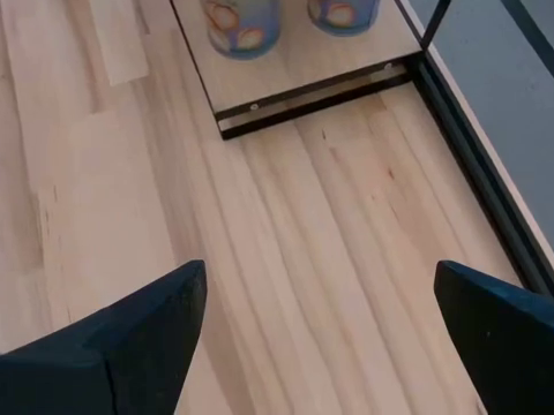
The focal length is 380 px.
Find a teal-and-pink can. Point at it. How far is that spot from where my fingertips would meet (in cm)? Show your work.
Where the fingertips would meet: pixel (326, 274), depth ≈ 10.9 cm
Teal-and-pink can: pixel (244, 22), depth ≈ 29.8 cm
Ahead = object depth − fingertip depth = 29.8 − 10.9 = 18.9 cm
Right of the fingertips ≈ -4.7 cm
Down from the fingertips ≈ -16.8 cm
Total distance = √(ahead² + right² + down²) = √(18.9² + (-4.7)² + (-16.8)²) = 25.7 cm
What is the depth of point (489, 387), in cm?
8.4
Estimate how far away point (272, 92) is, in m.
0.33
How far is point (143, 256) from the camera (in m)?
0.33
